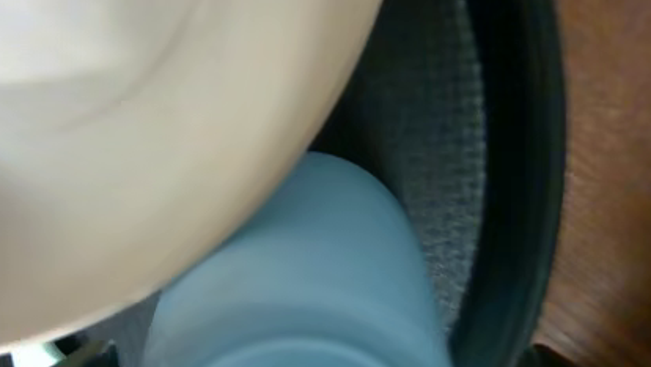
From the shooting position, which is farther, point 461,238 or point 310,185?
point 461,238

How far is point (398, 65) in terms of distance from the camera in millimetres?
152

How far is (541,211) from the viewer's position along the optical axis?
14.5 centimetres

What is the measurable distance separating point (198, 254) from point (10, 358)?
4.36 inches

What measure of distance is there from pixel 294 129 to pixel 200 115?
0.042 metres

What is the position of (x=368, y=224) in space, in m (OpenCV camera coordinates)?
(0.009, 0.009, 0.111)

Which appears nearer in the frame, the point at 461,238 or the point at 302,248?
the point at 302,248

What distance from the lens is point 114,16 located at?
5.44 inches

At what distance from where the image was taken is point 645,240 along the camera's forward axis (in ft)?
0.564

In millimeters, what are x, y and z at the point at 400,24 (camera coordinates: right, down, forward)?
(22, -47, 149)

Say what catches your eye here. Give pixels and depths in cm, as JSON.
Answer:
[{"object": "blue cup", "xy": [290, 341], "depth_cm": 7.6}]

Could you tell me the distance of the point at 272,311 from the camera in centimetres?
8.1

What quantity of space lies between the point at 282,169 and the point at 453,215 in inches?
3.25

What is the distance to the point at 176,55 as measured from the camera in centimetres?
14.0

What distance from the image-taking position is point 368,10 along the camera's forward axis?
0.093 meters

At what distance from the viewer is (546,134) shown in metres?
0.140

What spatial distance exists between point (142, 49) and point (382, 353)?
0.107 metres

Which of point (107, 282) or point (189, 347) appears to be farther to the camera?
point (107, 282)
